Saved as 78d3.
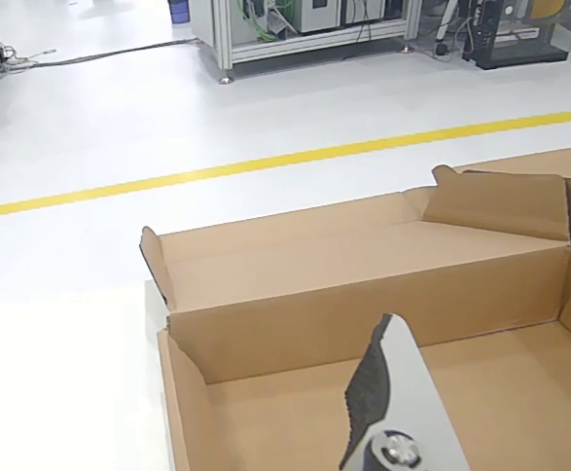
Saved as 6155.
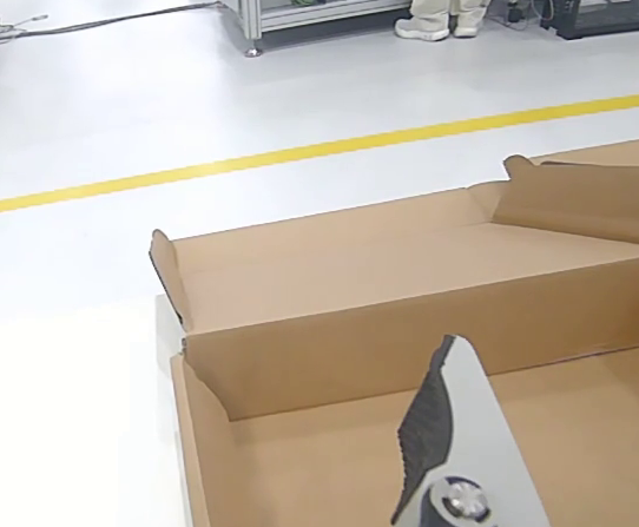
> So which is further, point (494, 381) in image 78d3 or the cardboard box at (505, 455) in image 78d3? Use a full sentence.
From the camera's viewpoint, the farther of point (494, 381) in image 78d3 and the cardboard box at (505, 455) in image 78d3 is point (494, 381) in image 78d3.
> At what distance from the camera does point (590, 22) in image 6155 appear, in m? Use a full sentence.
Along the camera's viewing axis, point (590, 22) in image 6155 is 3.07 m out.
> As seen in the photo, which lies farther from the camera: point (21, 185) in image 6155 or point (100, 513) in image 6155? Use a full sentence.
Of the pair point (21, 185) in image 6155 and point (100, 513) in image 6155, the one farther out is point (21, 185) in image 6155.
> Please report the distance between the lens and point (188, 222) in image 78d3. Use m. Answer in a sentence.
The distance from the camera to point (188, 222) in image 78d3 comes out to 1.82 m.
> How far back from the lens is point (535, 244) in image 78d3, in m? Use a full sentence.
As far as I can tell, point (535, 244) in image 78d3 is 0.42 m from the camera.
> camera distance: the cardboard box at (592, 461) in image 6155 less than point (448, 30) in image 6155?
Yes
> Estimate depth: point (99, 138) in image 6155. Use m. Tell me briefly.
The camera depth at point (99, 138) in image 6155 is 2.36 m.
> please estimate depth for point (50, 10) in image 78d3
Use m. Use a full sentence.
The distance between the lens and point (50, 10) in image 78d3 is 5.01 m.
